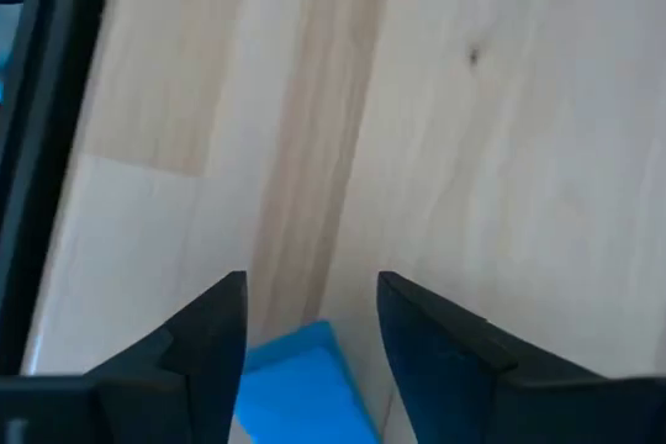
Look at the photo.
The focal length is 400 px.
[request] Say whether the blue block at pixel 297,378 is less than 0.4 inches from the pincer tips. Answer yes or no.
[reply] no
